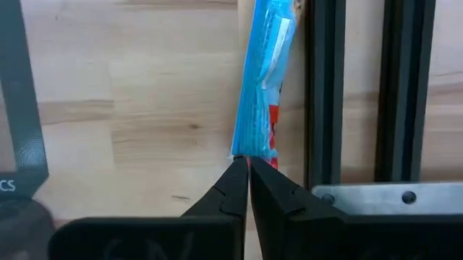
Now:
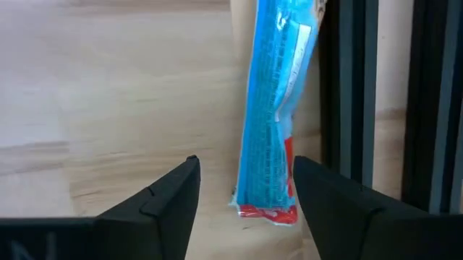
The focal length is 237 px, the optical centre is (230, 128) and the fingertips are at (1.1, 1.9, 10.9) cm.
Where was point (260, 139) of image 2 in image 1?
[250, 101]
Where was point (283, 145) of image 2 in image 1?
[268, 107]
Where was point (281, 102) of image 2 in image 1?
[266, 74]
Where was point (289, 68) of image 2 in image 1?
[272, 48]
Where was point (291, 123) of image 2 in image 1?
[278, 95]
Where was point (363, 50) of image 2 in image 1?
[334, 38]
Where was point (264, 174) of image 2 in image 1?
[252, 128]
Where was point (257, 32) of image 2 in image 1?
[253, 22]
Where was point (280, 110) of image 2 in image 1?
[266, 81]
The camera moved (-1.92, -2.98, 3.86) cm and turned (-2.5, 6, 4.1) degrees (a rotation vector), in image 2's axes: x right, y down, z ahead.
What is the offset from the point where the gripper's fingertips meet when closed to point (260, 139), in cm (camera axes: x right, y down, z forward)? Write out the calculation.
Match in image 1: (250, 101)
Lens distortion: small
Corrected for the turn = (250, 101) rotated by (2.5, -6, -4.1) degrees = (223, 90)
Parallax in y = 90 − 139 = -49 px
Pixels from centre = 90 − 128 = -38 px
Depth = (focal length × move down − pixels from centre × move ahead) / parallax = (237 × (-2.98) − (-38) × 3.86) / (-49) = (-706.26 − (-146.68)) / (-49) = -559.58 / (-49) = 11.4 cm
Right of the camera = (x − centre x) × depth / focal length = (260 − 230) × 11.4 / 237 = 1.4 cm
Down from the camera = (y − centre y) × depth / focal length = (139 − 128) × 11.4 / 237 = 0.5 cm
From the fingertips = (right, down, depth) − fingertips = (1.4, 0.5, 11.4) − (1.1, 1.9, 10.9) = (0.3, -1.4, 0.5) cm
Between the fingers? maybe
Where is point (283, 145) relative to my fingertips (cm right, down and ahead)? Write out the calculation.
Match in image 1: (268, 107)
Lens distortion: small
Corrected for the turn = (268, 107) rotated by (2.5, -6, -4.1) degrees = (241, 95)
Parallax in y = 95 − 145 = -50 px
Pixels from centre = 95 − 128 = -33 px
Depth = (focal length × move down − pixels from centre × move ahead) / parallax = (237 × (-2.98) − (-33) × 3.86) / (-50) = (-706.26 − (-127.38)) / (-50) = -578.88 / (-50) = 11.6 cm
Right of the camera = (x − centre x) × depth / focal length = (283 − 230) × 11.6 / 237 = 2.6 cm
Down from the camera = (y − centre y) × depth / focal length = (145 − 128) × 11.6 / 237 = 0.8 cm
From the fingertips = (right, down, depth) − fingertips = (2.6, 0.8, 11.6) − (1.1, 1.9, 10.9) = (1.5, -1.1, 0.7) cm
Between the fingers? maybe
